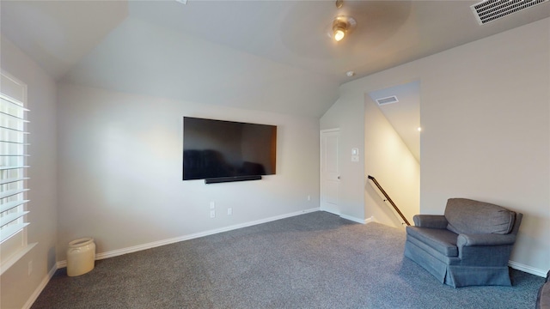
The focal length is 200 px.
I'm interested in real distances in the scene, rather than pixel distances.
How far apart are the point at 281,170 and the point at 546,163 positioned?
3.79 meters

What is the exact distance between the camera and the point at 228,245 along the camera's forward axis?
3.22 m

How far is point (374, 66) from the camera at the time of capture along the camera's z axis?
360 centimetres

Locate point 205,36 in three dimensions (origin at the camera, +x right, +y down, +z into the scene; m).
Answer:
(-0.90, -1.53, 2.62)

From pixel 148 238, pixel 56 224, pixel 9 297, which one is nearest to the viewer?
pixel 9 297

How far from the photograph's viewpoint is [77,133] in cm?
269

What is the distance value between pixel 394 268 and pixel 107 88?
14.9 feet

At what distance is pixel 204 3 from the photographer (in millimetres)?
2043

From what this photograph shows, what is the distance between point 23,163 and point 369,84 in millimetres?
4993

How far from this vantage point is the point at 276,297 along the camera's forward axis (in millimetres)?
2062

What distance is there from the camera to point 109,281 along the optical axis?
7.61 ft

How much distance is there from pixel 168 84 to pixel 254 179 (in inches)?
90.0

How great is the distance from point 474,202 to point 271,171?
322 cm

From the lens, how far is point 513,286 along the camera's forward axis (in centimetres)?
222

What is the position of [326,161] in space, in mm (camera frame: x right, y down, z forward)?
(1317, 185, 5137)

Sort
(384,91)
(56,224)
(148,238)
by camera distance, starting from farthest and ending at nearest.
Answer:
(384,91)
(148,238)
(56,224)

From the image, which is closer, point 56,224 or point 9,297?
point 9,297

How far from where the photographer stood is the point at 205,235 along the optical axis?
11.8ft

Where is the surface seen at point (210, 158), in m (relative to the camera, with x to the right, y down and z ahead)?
(-1.16, 0.07, 3.62)

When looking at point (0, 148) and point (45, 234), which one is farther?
point (45, 234)

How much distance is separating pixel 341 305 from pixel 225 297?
3.77 ft

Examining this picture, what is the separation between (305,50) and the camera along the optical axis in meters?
2.97
